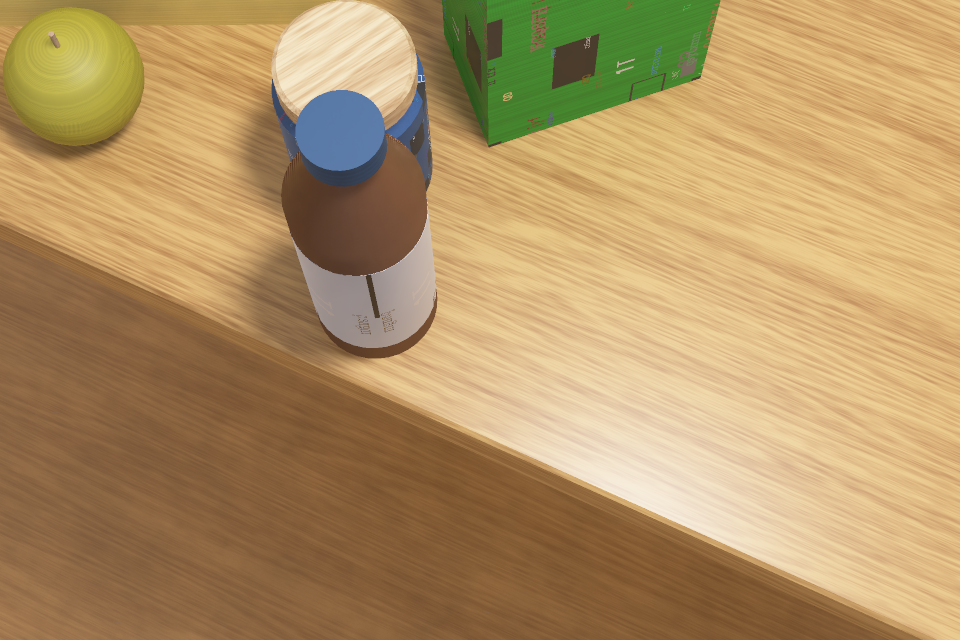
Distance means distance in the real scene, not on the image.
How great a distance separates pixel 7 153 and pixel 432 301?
21.1cm

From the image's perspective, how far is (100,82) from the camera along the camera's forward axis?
667 millimetres

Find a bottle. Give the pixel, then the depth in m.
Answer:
[360, 227], 0.552 m

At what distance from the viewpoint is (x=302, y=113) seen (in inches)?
20.72

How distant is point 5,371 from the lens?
1.538 metres

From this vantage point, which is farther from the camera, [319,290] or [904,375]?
[904,375]

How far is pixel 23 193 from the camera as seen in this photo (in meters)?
0.703

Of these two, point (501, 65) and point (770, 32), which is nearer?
point (501, 65)

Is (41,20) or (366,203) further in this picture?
(41,20)

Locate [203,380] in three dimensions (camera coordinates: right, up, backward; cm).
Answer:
(-27.1, -5.9, -153.3)

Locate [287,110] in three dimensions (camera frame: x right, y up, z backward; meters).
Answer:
(-0.075, 0.081, -0.607)

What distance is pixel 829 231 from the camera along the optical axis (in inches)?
27.28

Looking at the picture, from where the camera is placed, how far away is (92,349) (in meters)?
1.545

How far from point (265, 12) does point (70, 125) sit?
0.107m

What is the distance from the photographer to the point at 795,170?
0.703 metres

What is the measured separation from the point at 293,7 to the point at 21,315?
3.053 feet

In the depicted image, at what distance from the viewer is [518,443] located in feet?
2.174

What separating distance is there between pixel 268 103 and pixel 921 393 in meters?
0.318
